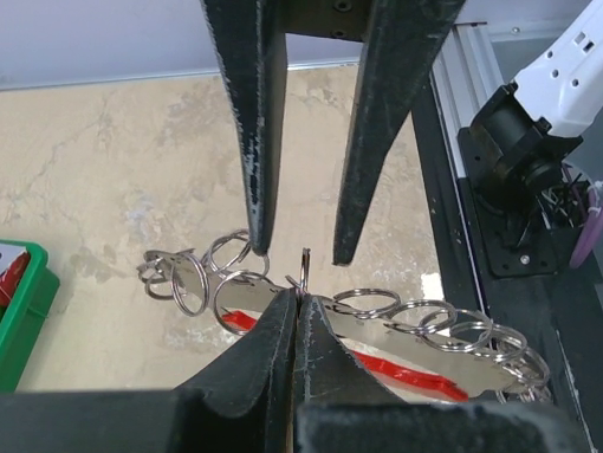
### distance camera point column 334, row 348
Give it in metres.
0.097m.

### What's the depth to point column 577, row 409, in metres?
0.406m.

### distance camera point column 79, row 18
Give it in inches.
25.4in.

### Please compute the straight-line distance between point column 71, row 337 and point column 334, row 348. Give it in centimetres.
47.7cm.

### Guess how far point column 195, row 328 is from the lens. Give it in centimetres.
48.5cm.

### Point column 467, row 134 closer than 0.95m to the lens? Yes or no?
Yes.

